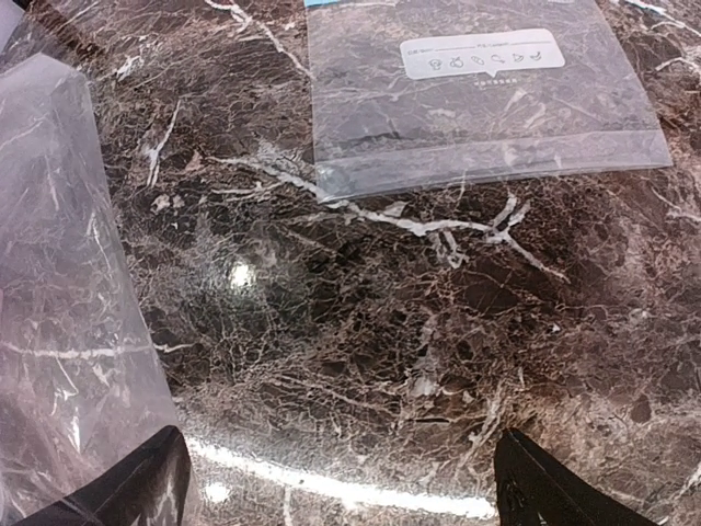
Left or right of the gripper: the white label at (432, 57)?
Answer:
right
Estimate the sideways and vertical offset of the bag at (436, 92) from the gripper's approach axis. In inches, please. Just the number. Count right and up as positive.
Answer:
2.3, 3.6
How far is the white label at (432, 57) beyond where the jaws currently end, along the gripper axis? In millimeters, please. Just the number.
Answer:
189
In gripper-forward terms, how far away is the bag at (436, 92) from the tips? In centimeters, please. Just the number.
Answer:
17.3
